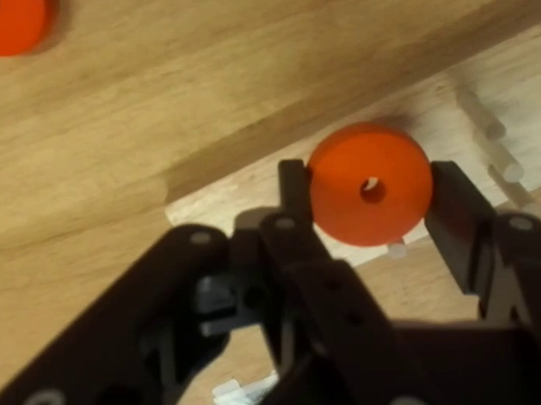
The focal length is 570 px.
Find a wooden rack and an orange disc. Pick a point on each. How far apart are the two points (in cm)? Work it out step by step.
Wooden rack: pixel (231, 190), depth ~ 19.5 cm
Orange disc: pixel (367, 213), depth ~ 16.4 cm
Gap across the image ~ 4.1 cm
Depth gap = 19.5 - 16.4 = 3.1 cm
Distance = sqrt(gap across the image**2 + depth gap**2) = sqrt(4.1**2 + 3.1**2) = 5.1 cm
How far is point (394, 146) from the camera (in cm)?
15.9
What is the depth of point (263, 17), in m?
0.18
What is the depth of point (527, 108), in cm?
18.0
